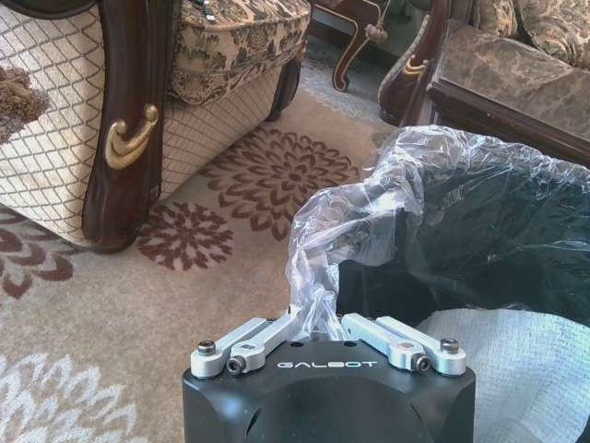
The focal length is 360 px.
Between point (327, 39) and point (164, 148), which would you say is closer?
point (164, 148)

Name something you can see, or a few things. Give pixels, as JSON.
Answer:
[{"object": "black trash bin", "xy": [480, 230]}]

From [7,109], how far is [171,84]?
34.2cm

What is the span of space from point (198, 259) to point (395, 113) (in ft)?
3.955

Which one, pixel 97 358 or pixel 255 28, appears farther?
pixel 255 28

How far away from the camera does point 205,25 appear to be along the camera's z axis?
23.32 inches

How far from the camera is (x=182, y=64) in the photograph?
612 millimetres

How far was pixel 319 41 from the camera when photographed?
2.282 m

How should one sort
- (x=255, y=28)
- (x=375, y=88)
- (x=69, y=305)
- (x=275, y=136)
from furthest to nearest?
(x=375, y=88) → (x=275, y=136) → (x=255, y=28) → (x=69, y=305)

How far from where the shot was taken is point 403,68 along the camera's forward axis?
1502 mm

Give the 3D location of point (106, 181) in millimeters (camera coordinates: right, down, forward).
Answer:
(-303, -74, 575)

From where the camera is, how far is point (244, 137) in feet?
3.891

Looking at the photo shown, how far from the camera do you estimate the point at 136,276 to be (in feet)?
2.323

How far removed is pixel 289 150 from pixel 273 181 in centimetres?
19.3

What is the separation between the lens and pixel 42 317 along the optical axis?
601 millimetres

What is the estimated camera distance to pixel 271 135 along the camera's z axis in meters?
1.243

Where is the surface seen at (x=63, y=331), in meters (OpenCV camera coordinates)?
(-0.385, 0.172, 0.594)

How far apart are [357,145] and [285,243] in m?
0.665
